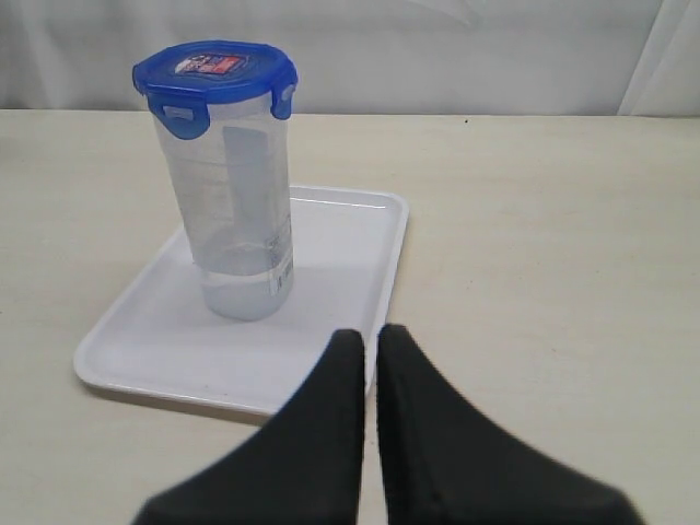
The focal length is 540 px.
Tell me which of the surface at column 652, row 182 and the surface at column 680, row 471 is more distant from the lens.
The surface at column 652, row 182.

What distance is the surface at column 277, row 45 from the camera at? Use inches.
Approx. 25.9 inches.

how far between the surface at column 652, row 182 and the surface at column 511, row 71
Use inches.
Approx. 8.6 inches.

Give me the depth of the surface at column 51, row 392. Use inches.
Approx. 13.4 inches.

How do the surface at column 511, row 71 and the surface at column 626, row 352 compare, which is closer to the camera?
The surface at column 626, row 352.

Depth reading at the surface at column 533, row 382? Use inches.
Approx. 13.7 inches.

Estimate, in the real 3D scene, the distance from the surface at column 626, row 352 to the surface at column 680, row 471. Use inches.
Approx. 3.4 inches.

